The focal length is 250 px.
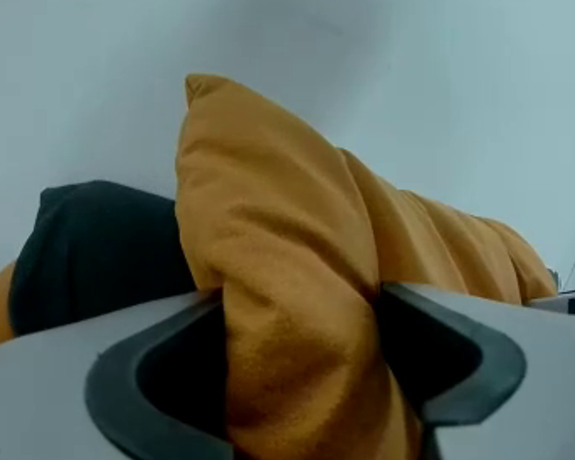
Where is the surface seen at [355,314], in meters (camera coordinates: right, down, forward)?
(0.028, 0.037, 0.108)

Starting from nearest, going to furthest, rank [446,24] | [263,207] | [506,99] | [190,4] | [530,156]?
[263,207] < [190,4] < [446,24] < [506,99] < [530,156]

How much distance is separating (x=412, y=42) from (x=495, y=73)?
0.816 feet

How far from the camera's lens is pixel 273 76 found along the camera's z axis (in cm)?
27.1

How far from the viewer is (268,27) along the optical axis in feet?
0.800

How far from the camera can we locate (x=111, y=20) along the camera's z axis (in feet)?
0.646

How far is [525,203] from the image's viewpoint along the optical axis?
1.788ft

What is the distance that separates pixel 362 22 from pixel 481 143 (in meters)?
0.352

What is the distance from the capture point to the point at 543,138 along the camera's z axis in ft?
1.594

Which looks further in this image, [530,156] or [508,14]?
[530,156]

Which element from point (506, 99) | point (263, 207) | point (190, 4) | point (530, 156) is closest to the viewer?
point (263, 207)

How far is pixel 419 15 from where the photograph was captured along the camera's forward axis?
276 mm

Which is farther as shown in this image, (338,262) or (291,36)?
(291,36)

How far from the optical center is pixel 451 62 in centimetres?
32.3

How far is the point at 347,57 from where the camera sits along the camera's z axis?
0.282 meters

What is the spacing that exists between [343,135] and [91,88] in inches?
12.83

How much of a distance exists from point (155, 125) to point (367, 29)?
1.028ft

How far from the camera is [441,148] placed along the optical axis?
38.3 cm

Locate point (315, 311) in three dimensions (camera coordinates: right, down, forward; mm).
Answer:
(10, 31, 98)

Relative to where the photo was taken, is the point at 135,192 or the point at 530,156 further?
the point at 530,156

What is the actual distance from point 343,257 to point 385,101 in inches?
12.47

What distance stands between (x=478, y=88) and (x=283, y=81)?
0.398 meters

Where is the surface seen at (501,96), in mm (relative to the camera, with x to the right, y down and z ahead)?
(468, -265, 385)
